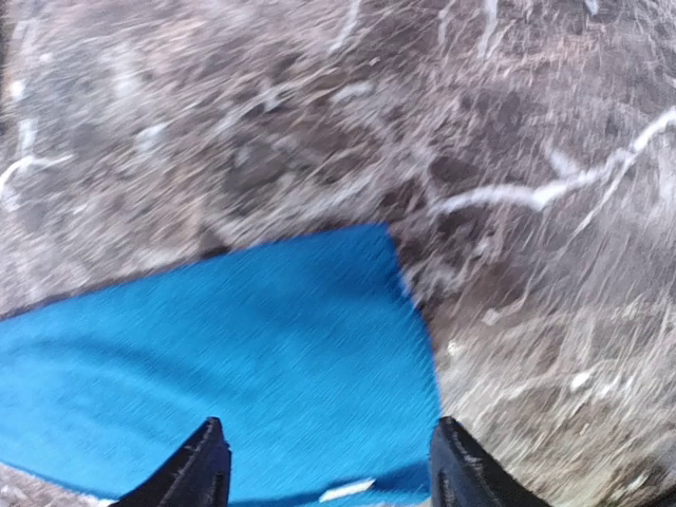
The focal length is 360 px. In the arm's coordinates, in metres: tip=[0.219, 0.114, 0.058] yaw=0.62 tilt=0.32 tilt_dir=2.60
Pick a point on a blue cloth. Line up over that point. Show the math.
Blue cloth: pixel (294, 340)
Going straight down, the gripper lands at: (345, 365)
Offset right in the image: about -0.021 m
Offset up in the image: about 0.010 m
Image right, in the arm's axes = (cos(yaw), sin(yaw)) = (cos(0.62), sin(0.62)) = (0.814, 0.581)
Image up, in the arm's axes = (-sin(yaw), cos(yaw)) = (-0.581, 0.814)
Move = offset right * image right + offset up * image up = -0.021 * (0.814, 0.581) + 0.010 * (-0.581, 0.814) = (-0.023, -0.004) m
Goal = tip + move = (0.219, 0.114) + (-0.023, -0.004) = (0.196, 0.110) m
Distance to move = sqrt((-0.023)^2 + (-0.004)^2) = 0.023 m
Lined up before the move (within 0.02 m)? 0.023 >= 0.02, so no
